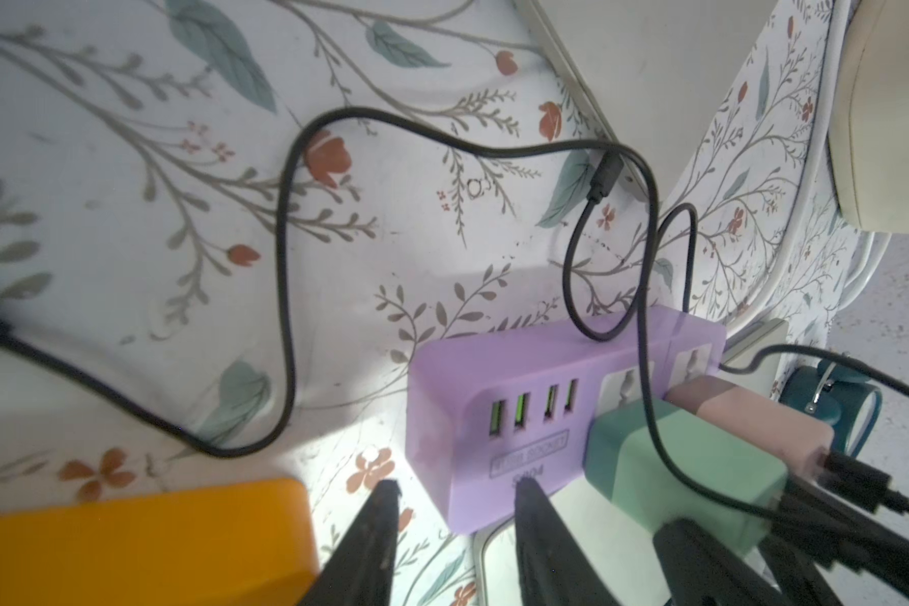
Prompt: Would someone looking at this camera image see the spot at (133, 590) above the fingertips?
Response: No.

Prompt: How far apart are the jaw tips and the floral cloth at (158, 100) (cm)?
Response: Estimated at 11.2 cm.

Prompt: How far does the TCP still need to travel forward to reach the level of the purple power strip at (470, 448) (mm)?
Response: 8 mm more.

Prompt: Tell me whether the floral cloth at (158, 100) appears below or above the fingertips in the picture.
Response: In the picture, the floral cloth at (158, 100) is above the fingertips.

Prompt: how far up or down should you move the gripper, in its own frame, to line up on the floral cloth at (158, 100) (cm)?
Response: It's 9.1 cm up.

